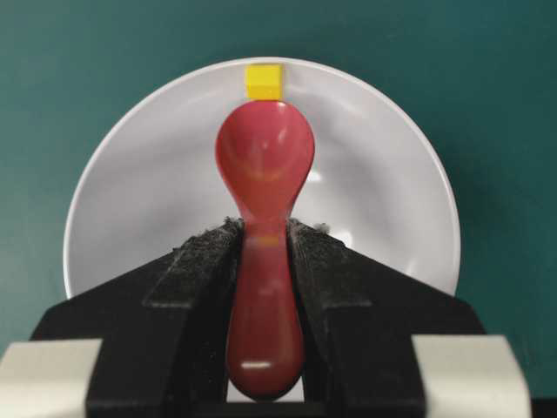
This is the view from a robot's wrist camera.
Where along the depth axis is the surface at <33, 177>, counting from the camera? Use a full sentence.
The scene depth at the surface at <33, 177> is 0.315 metres.
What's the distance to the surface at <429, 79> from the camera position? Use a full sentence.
The surface at <429, 79> lies at roughly 0.307 metres from the camera.
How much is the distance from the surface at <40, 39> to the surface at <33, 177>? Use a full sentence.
Taking depth into account, the surface at <40, 39> and the surface at <33, 177> are 0.088 metres apart.
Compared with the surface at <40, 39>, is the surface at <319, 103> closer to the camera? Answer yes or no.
yes
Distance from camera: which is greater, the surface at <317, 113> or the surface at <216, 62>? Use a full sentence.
Of the two, the surface at <317, 113> and the surface at <216, 62>, the farther is the surface at <216, 62>.
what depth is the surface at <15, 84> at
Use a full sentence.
The surface at <15, 84> is at a depth of 0.333 metres.
